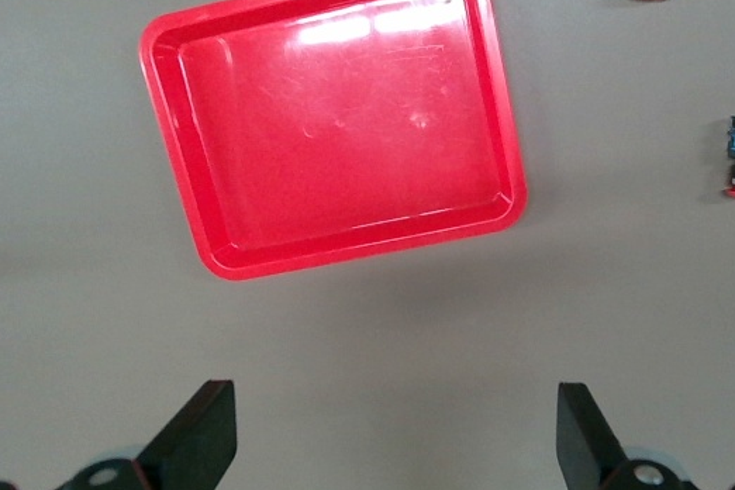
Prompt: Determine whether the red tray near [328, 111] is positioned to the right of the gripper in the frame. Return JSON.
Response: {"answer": false}

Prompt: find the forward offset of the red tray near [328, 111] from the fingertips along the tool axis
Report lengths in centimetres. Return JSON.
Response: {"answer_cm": 38}

